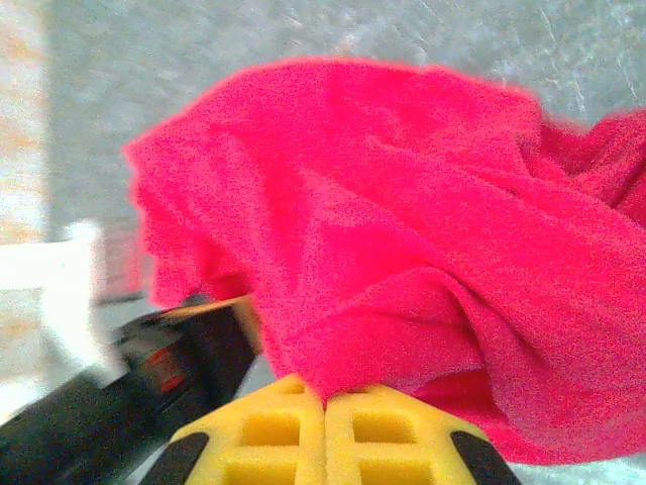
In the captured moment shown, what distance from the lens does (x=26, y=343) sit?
599mm

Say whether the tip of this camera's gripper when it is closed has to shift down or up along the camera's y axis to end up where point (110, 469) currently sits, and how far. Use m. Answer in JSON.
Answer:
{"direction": "down", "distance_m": 0.059}

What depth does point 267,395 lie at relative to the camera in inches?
2.99

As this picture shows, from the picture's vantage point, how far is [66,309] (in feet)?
0.56

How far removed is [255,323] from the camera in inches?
9.81

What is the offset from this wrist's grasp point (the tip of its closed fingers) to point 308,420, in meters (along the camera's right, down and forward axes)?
(-0.004, -0.004, -0.026)

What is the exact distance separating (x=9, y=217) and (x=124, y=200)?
257 millimetres

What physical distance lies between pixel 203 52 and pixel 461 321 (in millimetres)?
396

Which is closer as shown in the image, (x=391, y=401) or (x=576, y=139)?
(x=391, y=401)

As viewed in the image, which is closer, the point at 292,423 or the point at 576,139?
the point at 292,423

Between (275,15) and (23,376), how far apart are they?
631 millimetres

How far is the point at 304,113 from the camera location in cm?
29.1

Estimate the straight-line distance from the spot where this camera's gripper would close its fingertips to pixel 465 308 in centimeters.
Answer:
4.8

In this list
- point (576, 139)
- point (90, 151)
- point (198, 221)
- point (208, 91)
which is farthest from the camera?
point (90, 151)

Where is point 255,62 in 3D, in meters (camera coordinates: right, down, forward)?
(-0.066, -0.164, 0.365)

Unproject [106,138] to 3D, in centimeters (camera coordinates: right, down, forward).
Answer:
(-28.0, -12.7, 49.6)

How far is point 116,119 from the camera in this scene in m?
0.49

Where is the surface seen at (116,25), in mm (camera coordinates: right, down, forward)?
(-263, -267, 488)

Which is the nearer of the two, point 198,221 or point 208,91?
point 198,221

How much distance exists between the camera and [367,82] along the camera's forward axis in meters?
0.28

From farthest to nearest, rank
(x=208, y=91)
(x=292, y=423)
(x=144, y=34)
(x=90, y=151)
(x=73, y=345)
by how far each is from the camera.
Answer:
(x=90, y=151) > (x=144, y=34) > (x=208, y=91) > (x=73, y=345) > (x=292, y=423)

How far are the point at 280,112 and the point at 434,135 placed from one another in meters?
0.12

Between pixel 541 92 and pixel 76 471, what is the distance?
305 millimetres

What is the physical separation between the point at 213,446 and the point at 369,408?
2.7 centimetres

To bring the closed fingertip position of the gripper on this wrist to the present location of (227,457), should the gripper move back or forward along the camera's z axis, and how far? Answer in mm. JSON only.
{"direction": "back", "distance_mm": 35}

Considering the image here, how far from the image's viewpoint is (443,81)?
0.853ft

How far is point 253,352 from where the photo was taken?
0.780 ft
